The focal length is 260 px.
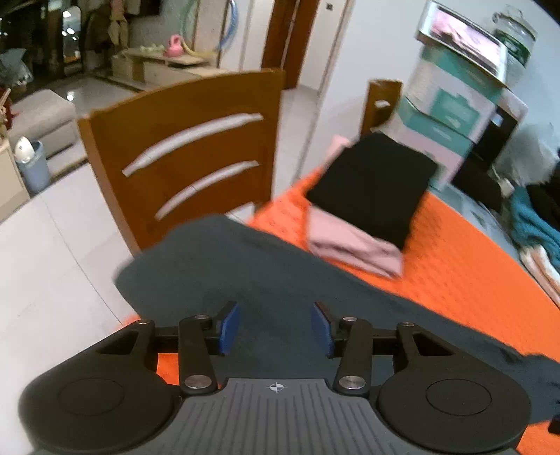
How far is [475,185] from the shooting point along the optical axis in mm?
535

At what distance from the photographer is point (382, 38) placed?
0.827 m

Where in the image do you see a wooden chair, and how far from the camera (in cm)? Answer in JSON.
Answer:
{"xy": [182, 150], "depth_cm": 43.0}

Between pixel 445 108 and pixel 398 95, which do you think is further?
pixel 398 95

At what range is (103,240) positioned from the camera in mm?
1090

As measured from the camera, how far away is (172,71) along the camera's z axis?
2.181 metres

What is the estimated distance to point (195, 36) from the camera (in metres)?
2.158

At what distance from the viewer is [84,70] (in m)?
2.597

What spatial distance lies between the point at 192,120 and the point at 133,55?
3.414 meters

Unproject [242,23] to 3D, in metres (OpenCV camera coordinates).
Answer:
(-0.327, -2.144, 1.842)

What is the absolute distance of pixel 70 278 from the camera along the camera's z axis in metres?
0.924

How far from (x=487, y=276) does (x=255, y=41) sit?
2.777 metres

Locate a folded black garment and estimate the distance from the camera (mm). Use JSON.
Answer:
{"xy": [374, 185], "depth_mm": 323}

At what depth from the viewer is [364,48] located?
0.903m

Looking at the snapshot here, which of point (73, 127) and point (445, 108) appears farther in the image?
point (73, 127)

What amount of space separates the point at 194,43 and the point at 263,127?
280.8cm

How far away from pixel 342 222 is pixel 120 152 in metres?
0.321

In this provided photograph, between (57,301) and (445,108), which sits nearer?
(445,108)

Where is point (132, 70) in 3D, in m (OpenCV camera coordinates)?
(-1.847, -2.249, 2.432)
